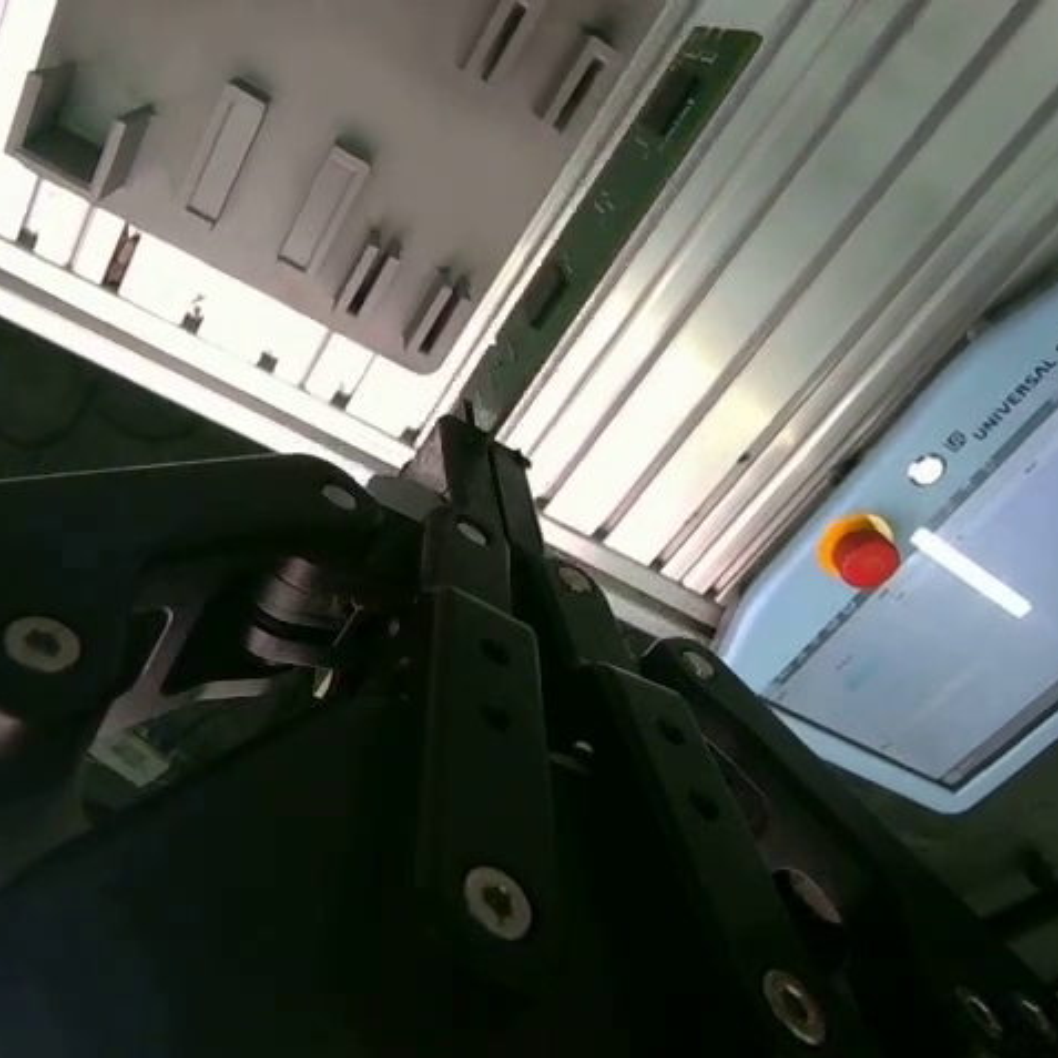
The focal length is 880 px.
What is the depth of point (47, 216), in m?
0.39
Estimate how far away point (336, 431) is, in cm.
44.6
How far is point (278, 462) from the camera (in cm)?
11.7
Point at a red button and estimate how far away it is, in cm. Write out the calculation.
Position in the image: (868, 560)
Opposite edges: (843, 537), (886, 580)
Size in the image = √((886 - 843)² + (580 - 537)²) = 61 px
True size ≈ 2.9 cm
Depth = focal length × true size / size in the image = 880 × 2.9 / 61 = 41.8 cm
